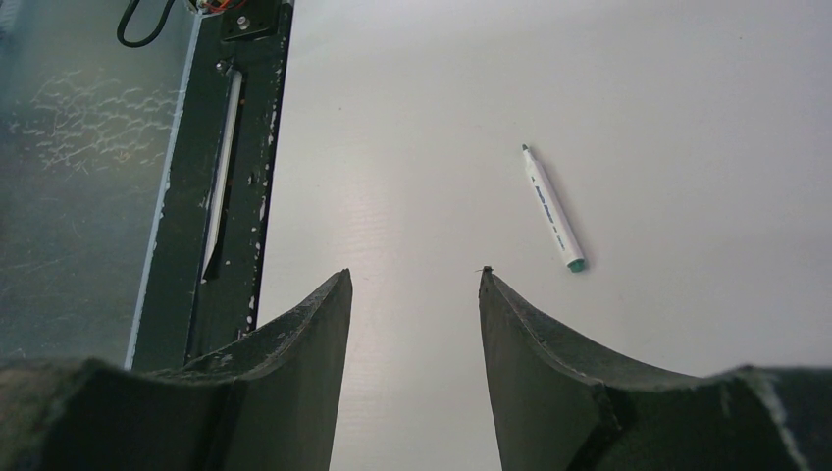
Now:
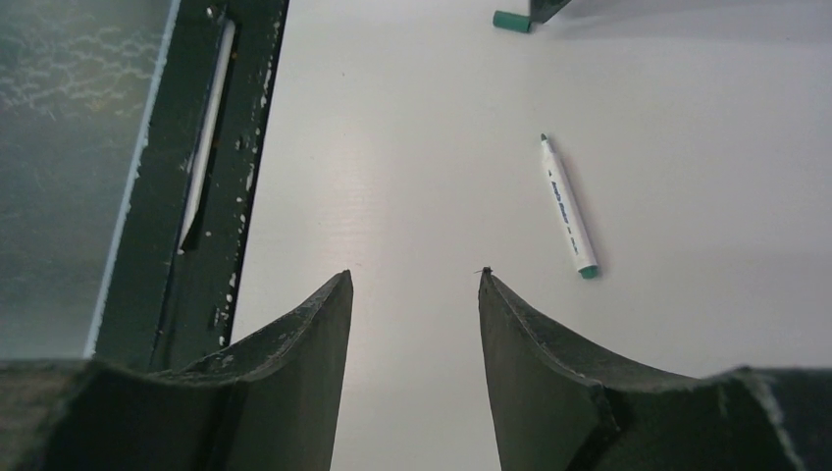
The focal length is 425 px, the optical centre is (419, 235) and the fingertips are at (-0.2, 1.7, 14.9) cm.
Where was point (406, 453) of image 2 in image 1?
[417, 452]
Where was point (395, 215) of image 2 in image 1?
[396, 230]
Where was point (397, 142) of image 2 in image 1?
[393, 164]
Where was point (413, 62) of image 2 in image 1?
[402, 91]
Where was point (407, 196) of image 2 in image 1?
[406, 212]
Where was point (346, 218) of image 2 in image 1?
[351, 237]
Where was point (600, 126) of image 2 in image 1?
[576, 132]
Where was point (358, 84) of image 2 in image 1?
[354, 116]
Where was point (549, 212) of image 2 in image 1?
[536, 214]
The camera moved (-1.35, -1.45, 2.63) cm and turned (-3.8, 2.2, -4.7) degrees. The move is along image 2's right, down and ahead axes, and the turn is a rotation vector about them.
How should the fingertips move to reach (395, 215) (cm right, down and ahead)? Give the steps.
In image 1: (396, 230)
Lens distortion: small
Without the rotation = (396, 230) rotated by (3.8, -2.2, 4.7) degrees = (381, 199)
Disparity in y = 199 - 215 = -16 px
Pixels from centre = 199 - 235 = -36 px
Depth = (focal length * move down - pixels from centre * move ahead) / disparity = (425 * (-1.45) - (-36) * 2.63) / (-16) = (-616.25 - (-94.68)) / (-16) = -521.57 / (-16) = 32.6 cm
Right of the camera = (x - centre x) * depth / focal length = (395 - 419) * 32.6 / 425 = -1.8 cm
Down from the camera = (y - centre y) * depth / focal length = (215 - 235) * 32.6 / 425 = -1.5 cm
Offset = (right, down, depth) - fingertips = (-1.8, -1.5, 32.6) - (-0.2, 1.7, 14.9) = (-1.6, -3.2, 17.7) cm
Would closing now pinch that exact spot? no
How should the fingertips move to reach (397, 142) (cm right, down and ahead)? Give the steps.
In image 1: (393, 164)
Lens distortion: small
Without the rotation = (393, 164) rotated by (3.8, -2.2, 4.7) degrees = (383, 132)
Disparity in x = 383 - 397 = -14 px
Pixels from centre = 383 - 419 = -36 px
Depth = (focal length * move right - pixels from centre * move ahead) / disparity = (425 * (-1.35) - (-36) * 2.63) / (-14) = (-573.75 - (-94.68)) / (-14) = -479.07 / (-14) = 34.2 cm
Right of the camera = (x - centre x) * depth / focal length = (397 - 419) * 34.2 / 425 = -1.8 cm
Down from the camera = (y - centre y) * depth / focal length = (142 - 235) * 34.2 / 425 = -7.5 cm
Offset = (right, down, depth) - fingertips = (-1.8, -7.5, 34.2) - (-0.2, 1.7, 14.9) = (-1.6, -9.2, 19.3) cm
Would closing now pinch that exact spot? no
